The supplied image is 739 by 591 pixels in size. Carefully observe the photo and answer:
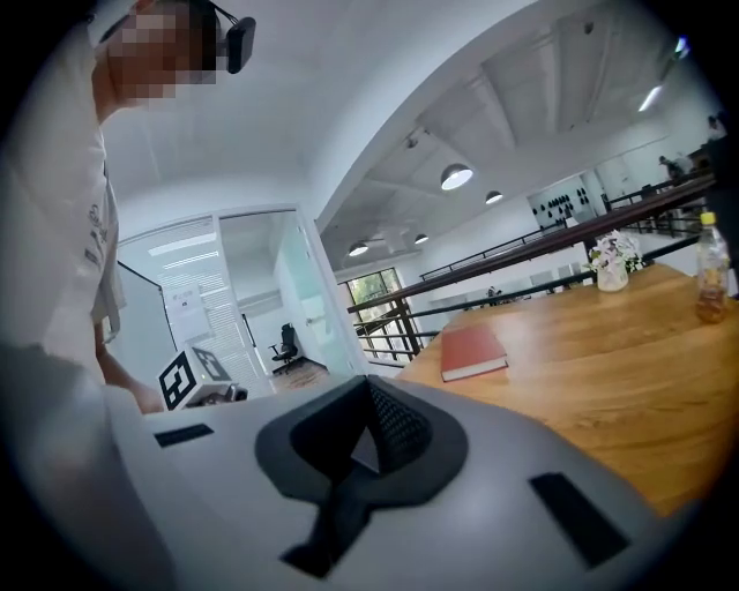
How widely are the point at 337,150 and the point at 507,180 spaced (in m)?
5.30

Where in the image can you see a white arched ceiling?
(346,105)

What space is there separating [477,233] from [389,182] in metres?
3.81

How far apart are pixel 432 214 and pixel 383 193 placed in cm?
271.1

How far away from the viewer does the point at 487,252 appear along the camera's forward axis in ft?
17.73

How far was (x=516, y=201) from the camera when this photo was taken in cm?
423.7

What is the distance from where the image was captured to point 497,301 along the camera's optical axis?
0.91 metres

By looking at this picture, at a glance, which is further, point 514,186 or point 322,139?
point 514,186

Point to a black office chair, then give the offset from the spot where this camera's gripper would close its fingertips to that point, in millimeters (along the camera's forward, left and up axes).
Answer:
[286,345], offset (4010, 2148, -1329)

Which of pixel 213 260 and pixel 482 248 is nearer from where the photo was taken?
pixel 213 260

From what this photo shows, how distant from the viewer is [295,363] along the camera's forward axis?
425.2 cm

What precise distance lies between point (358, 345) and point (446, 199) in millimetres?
5896

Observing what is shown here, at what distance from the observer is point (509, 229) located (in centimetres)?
466.2

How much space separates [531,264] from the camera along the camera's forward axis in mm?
4332

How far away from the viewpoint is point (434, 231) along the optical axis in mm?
6359

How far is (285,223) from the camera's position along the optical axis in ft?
7.00

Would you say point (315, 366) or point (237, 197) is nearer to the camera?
point (237, 197)

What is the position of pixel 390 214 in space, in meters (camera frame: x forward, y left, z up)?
(5.495, -0.668, 2.603)

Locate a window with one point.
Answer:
(378, 290)

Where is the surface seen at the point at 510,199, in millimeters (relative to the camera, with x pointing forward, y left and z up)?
(4326, -4529, 3010)
